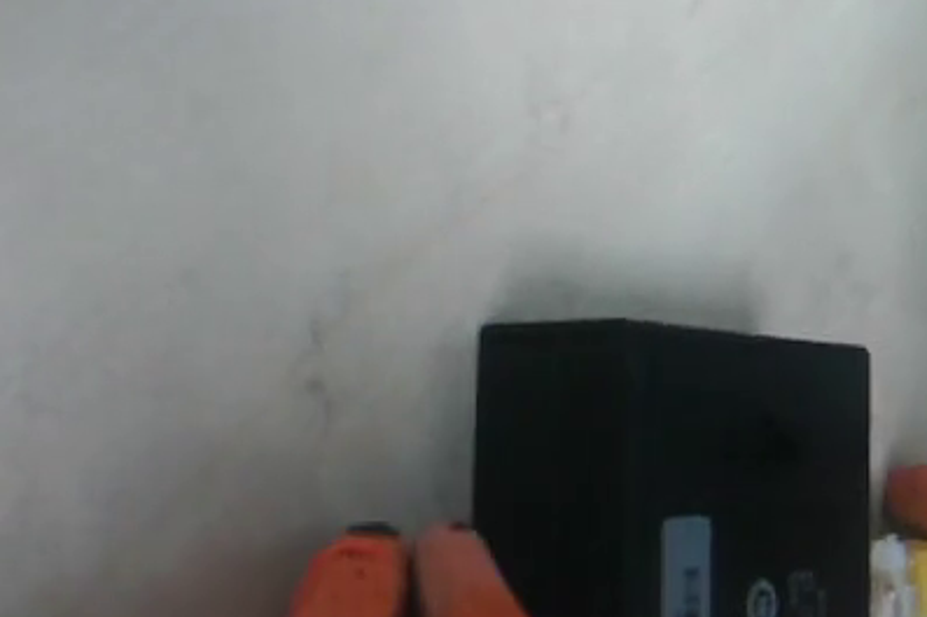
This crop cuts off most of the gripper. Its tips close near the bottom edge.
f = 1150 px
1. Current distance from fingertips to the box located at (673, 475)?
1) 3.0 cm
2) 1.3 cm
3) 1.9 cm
1
